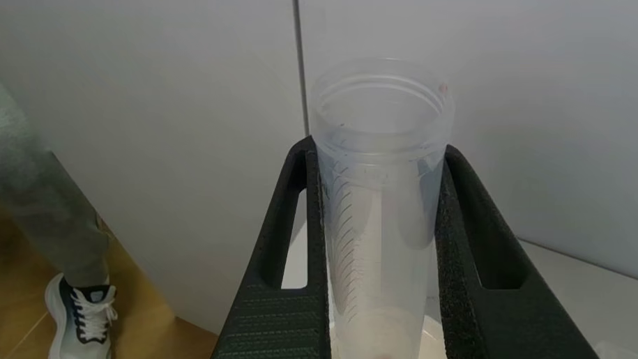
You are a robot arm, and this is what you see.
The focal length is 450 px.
### Depth of pixel (120, 10) from the viewer? Report lengths in metres.
0.360m

### Measure the straight-line distance from pixel (134, 221) to pixel (120, 10). Report lengths in metres.
0.429m

### From where the camera sits, does pixel (584, 212) lie nearer than pixel (632, 162)?
no

### In the actual world, pixel (215, 272) is how far from pixel (584, 212)? Report lengths in metres.
0.546m

### Could you estimate how far pixel (215, 272) is from the camera? Report lengths in metres.
0.711m

### i need the depth for pixel (134, 221)
Report lengths in metres.
0.716m

### I'd like the distance from the camera to pixel (70, 0). Report lengths in metres.
0.378m

### Tell me if pixel (186, 111) is beyond 1m from the camera.
no

